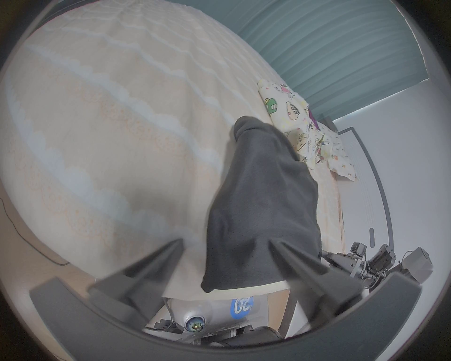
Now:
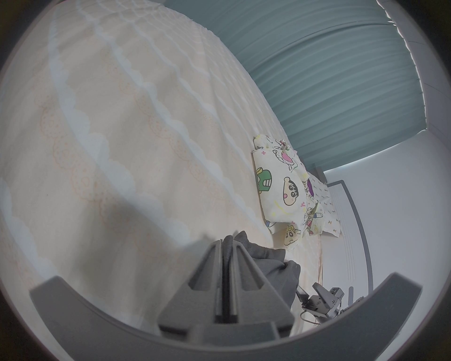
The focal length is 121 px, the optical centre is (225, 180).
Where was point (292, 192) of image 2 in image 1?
[294, 111]
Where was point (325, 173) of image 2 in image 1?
[334, 122]
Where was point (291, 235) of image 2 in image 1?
[300, 140]
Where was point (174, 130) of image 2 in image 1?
[210, 73]
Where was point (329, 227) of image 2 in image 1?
[344, 171]
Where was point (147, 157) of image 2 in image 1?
[204, 82]
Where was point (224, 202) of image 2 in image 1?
[248, 111]
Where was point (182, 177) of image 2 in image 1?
[223, 93]
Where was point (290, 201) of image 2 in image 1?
[293, 117]
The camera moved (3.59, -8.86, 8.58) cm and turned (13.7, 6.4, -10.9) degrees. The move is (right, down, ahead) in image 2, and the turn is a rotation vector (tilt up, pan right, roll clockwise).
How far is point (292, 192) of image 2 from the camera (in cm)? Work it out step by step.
Same point in image 1: (294, 111)
Lens distortion: too large to triangulate
Depth by eye ~ 19.5 cm
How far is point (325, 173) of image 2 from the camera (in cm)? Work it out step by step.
Same point in image 1: (334, 122)
Lens distortion: too large to triangulate
Depth by eye ~ 142.8 cm
